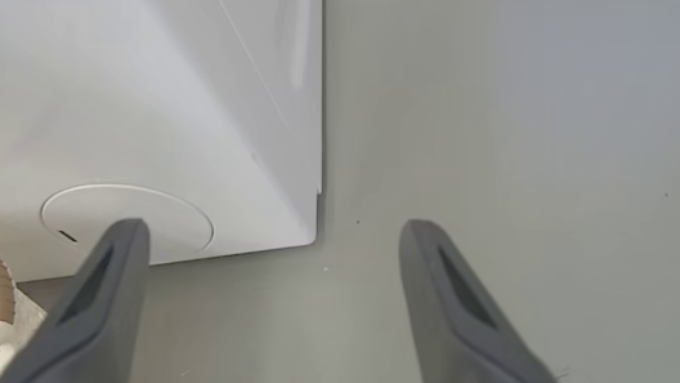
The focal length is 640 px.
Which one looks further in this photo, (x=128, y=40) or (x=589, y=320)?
(x=589, y=320)

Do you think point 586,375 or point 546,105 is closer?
point 586,375

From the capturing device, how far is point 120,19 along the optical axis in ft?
0.77

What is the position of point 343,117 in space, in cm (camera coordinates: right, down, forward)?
(0.2, -5.6, 48.0)

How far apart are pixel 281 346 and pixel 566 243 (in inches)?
7.25

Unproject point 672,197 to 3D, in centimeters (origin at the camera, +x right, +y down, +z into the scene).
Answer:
(19.0, 0.2, 39.0)

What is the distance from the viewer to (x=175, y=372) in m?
0.43

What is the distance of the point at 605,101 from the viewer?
428 mm

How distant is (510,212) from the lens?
16.21 inches

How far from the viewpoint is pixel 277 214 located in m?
0.38

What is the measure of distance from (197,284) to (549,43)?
30.2 centimetres

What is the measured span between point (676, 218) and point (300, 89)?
23.2 cm

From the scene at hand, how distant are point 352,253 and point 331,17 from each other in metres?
0.22

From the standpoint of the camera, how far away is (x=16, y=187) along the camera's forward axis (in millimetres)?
343

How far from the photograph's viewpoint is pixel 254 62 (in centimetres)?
33.2

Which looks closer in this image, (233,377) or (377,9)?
(233,377)

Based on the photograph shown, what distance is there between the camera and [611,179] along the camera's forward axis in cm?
40.4

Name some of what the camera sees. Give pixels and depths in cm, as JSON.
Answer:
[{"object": "round cap", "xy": [170, 221], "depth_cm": 38.0}]
